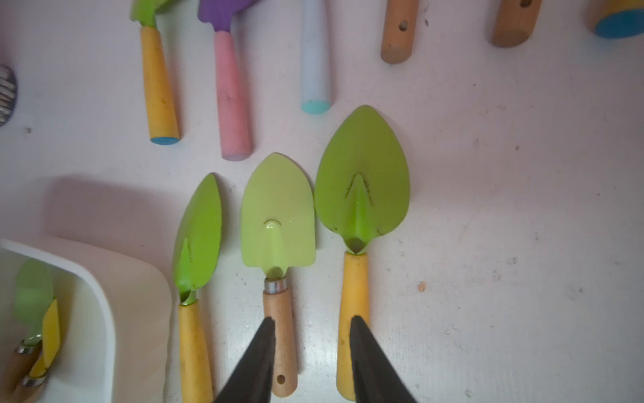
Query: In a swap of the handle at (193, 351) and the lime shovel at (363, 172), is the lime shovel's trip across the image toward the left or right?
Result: left
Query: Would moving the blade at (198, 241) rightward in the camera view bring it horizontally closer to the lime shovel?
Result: yes
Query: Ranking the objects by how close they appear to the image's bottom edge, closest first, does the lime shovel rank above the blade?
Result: no
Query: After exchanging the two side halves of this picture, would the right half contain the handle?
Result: yes
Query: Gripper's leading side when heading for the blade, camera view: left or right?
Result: left
